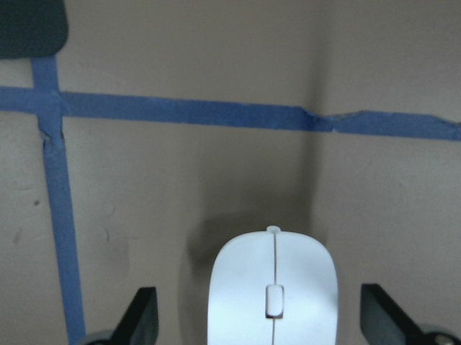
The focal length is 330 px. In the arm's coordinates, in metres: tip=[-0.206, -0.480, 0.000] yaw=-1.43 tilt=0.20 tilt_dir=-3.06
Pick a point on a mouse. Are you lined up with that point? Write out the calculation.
Mouse: pixel (273, 277)
Going straight down, the gripper lands at: (257, 295)
Error right in the image: about 0.005 m
Error up in the image: about 0.021 m
Image right, in the arm's axes = (cos(yaw), sin(yaw)) = (cos(-1.43), sin(-1.43)) = (0.140, -0.990)
Image up, in the arm's axes = (-sin(yaw), cos(yaw)) = (0.990, 0.140)
Move = error right * image right + error up * image up = 0.005 * (0.140, -0.990) + 0.021 * (0.990, 0.140) = (0.021, -0.002) m
Goal = tip + move = (-0.206, -0.480) + (0.021, -0.002) = (-0.185, -0.482) m
Distance to move = sqrt(0.021^2 + (-0.002)^2) = 0.021 m
Lined up (within 0.02 m)? 0.021 >= 0.02, so no
